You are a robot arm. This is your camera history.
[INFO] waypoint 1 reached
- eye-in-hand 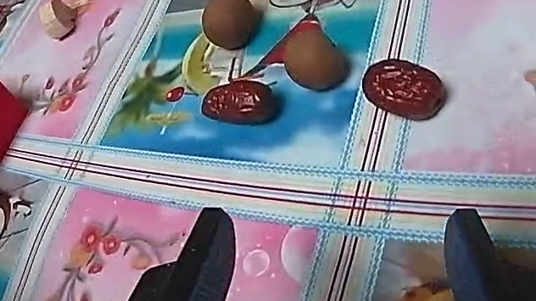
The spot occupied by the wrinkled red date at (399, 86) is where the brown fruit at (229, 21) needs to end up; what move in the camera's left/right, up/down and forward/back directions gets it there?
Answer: right 6.7cm, down 2.8cm, back 4.8cm
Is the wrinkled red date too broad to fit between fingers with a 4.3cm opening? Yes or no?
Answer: no
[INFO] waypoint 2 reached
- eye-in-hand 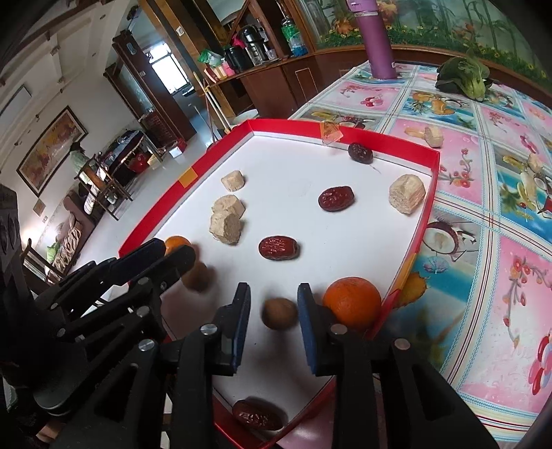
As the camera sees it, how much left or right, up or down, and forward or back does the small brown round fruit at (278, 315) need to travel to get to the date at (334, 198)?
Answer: right 4.5cm, up 7.7cm, forward 4.0cm
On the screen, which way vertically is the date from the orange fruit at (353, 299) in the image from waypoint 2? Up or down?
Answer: up
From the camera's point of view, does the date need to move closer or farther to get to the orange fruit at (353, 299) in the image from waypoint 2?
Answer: closer
